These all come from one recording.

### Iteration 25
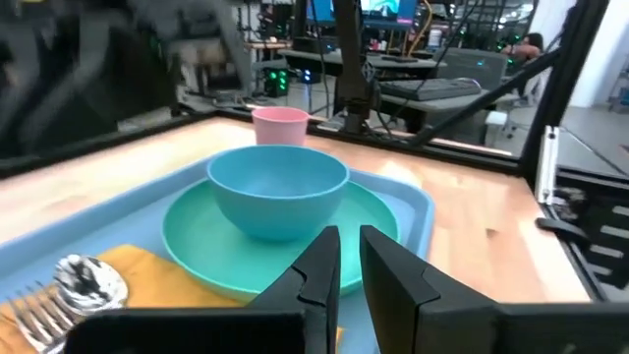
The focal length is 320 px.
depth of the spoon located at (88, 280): 256 mm
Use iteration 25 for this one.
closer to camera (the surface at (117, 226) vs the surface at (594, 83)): The surface at (117, 226)
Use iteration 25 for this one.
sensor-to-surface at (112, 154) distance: 558 mm

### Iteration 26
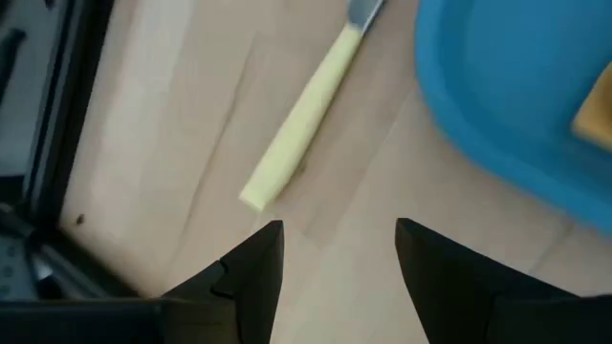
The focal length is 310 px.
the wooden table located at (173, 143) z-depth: 204 mm
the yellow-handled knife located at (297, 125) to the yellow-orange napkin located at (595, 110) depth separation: 55 mm
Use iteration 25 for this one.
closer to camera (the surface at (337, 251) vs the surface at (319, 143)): The surface at (337, 251)
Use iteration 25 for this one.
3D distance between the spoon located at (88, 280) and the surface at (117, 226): 119 mm

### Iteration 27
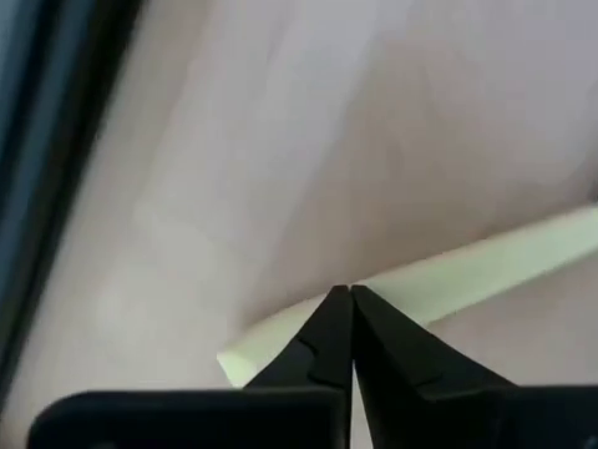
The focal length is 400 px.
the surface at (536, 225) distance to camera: 98 mm
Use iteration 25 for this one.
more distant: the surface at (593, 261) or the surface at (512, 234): The surface at (593, 261)
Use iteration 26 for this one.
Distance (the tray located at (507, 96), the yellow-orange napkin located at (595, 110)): 31 mm

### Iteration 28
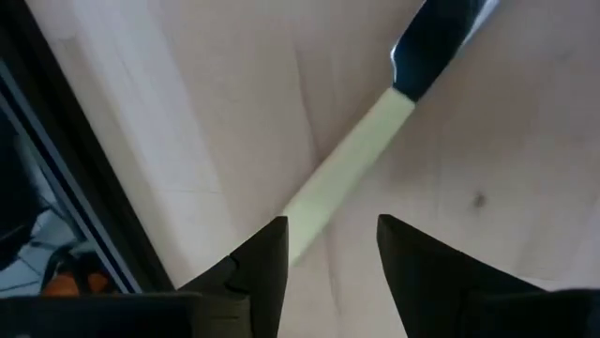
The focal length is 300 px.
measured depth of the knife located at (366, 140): 104 mm
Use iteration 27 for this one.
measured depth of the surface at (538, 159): 94 mm
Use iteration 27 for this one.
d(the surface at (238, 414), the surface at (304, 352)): 34 mm
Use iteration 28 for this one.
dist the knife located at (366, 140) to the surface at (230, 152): 54 mm
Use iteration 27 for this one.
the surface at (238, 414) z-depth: 36 mm
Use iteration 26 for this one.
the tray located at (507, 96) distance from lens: 138 mm
